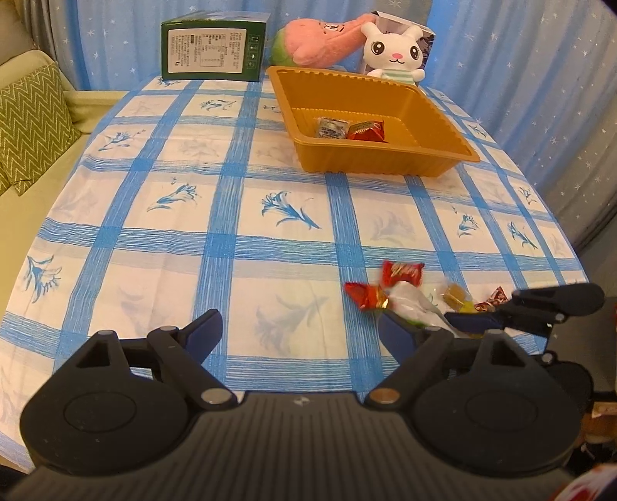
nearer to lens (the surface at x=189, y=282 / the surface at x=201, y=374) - the surface at x=201, y=374
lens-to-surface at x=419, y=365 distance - 71mm
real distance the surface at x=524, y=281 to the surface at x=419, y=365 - 335mm
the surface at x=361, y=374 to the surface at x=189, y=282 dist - 154mm
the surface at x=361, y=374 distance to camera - 198mm
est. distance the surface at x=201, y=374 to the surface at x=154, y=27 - 1126mm
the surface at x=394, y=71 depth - 467mm
